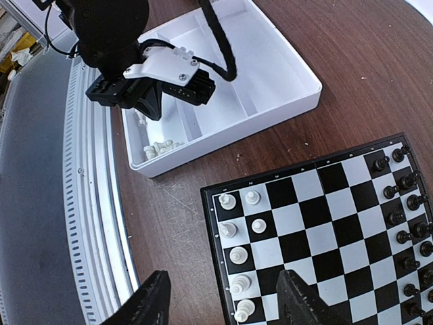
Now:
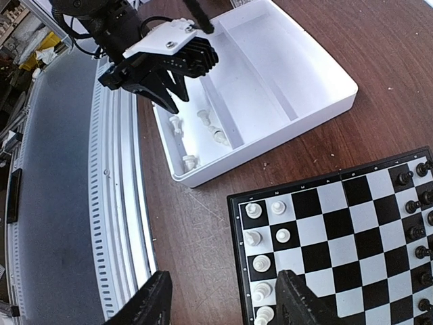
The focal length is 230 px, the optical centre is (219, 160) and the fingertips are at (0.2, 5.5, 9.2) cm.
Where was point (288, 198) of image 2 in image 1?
[262, 187]
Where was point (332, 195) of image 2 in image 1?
[307, 183]
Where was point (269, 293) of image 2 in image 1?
[248, 286]
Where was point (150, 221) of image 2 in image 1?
[125, 218]
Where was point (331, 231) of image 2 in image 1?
[309, 220]
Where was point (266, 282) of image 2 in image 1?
[244, 274]
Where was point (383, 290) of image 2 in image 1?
[367, 277]
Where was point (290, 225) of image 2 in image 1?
[266, 215]
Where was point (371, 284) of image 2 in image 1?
[353, 272]
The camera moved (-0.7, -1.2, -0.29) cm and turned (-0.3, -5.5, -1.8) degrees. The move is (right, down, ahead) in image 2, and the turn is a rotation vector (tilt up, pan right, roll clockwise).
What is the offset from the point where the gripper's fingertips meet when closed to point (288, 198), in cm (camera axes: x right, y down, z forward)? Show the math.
In image 1: (262, 187)
Lens distortion: small
Without the rotation = (262, 187) rotated by (0.3, 5.5, 1.8) degrees = (284, 188)
Shift in y = 188 − 198 = -10 px
Pixels from centre = 188 − 160 = 28 px
Depth = (focal length × move down − pixels from centre × move ahead) / shift = (230 × (-1.2) − 28 × (-0.29)) / (-10) = (-276 − (-8.12)) / (-10) = -267.88 / (-10) = 26.8 cm
Right of the camera ≈ 8.3 cm
Down from the camera ≈ 4.5 cm
Offset = (right, down, depth) − fingertips = (8.3, 4.5, 26.8) − (0.2, 5.5, 9.2) = (8.1, -1.0, 17.6) cm
Would closing now pinch that exact spot? no
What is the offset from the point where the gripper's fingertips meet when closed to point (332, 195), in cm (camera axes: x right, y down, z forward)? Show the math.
In image 1: (307, 183)
Lens distortion: too large to triangulate
Depth by eye ≈ 24.2 cm
Right of the camera ≈ 13.0 cm
Down from the camera ≈ 4.0 cm
Offset = (right, down, depth) − fingertips = (13.0, 4.0, 24.2) − (0.2, 5.5, 9.2) = (12.8, -1.5, 15.0) cm
Would closing now pinch that exact spot? no
